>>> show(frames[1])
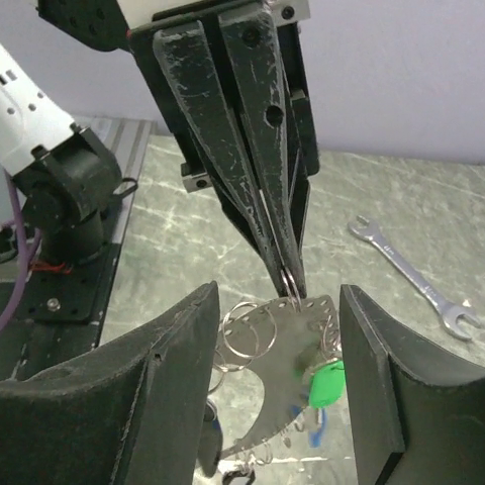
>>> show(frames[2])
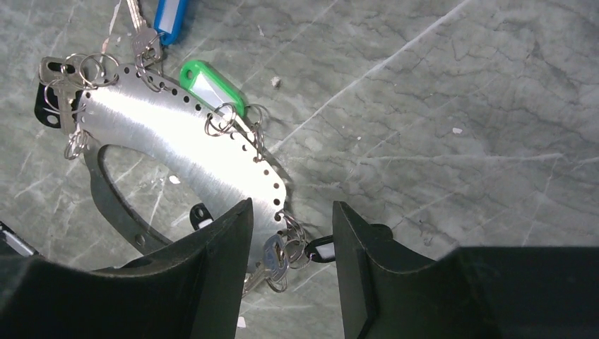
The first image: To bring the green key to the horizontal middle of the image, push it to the left.
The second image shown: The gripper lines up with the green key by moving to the left.
